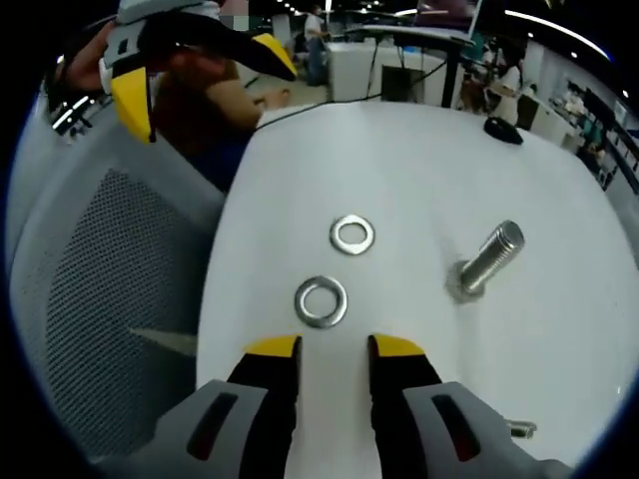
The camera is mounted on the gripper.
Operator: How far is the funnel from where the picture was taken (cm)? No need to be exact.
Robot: no funnel in this image
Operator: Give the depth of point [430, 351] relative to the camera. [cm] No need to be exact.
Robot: 11 centimetres
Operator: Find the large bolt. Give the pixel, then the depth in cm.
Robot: [486, 261], 10 centimetres
